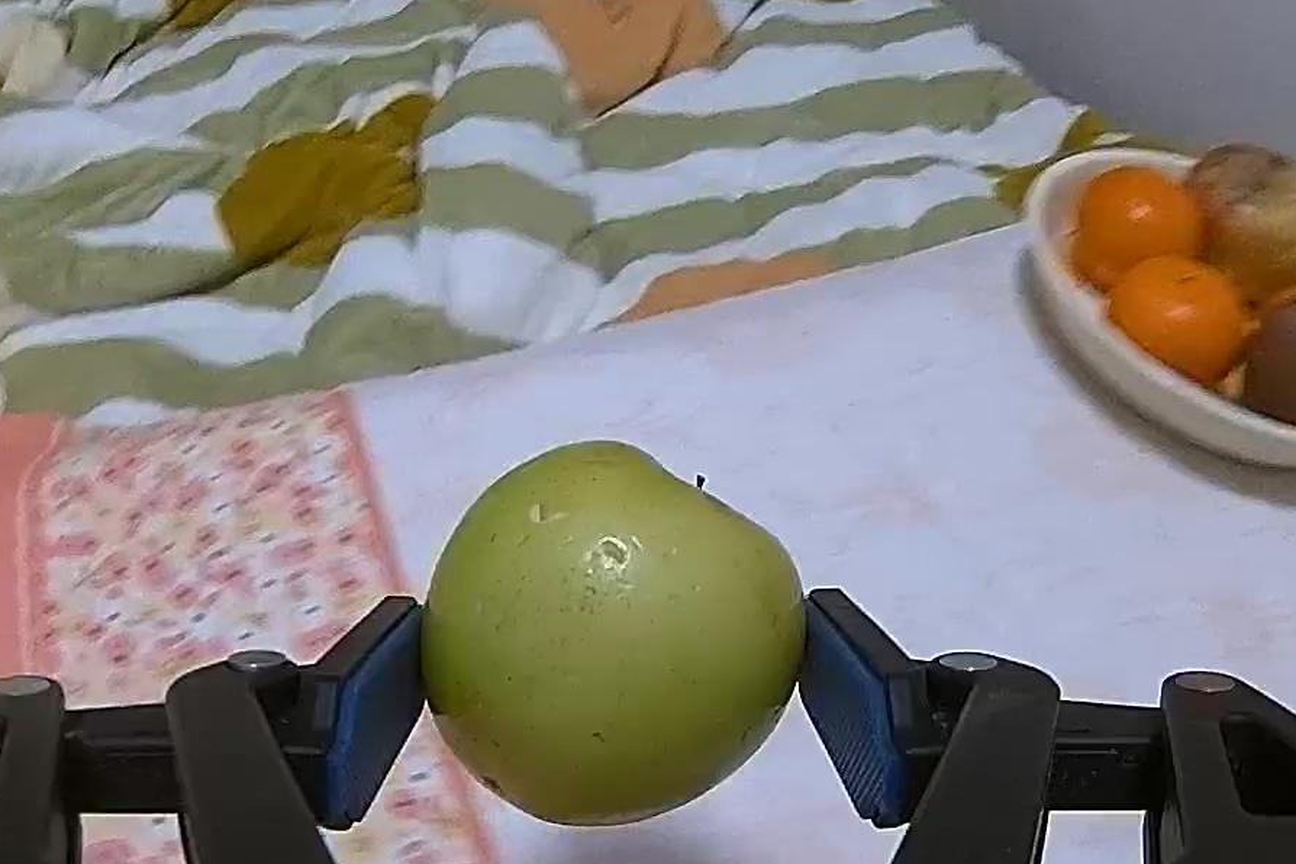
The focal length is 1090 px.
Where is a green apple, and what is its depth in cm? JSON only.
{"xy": [613, 632], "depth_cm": 12.4}
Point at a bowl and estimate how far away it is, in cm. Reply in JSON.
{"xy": [1169, 393], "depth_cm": 34.7}
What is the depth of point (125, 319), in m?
0.639
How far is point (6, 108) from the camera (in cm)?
77.3
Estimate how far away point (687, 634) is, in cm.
12.6
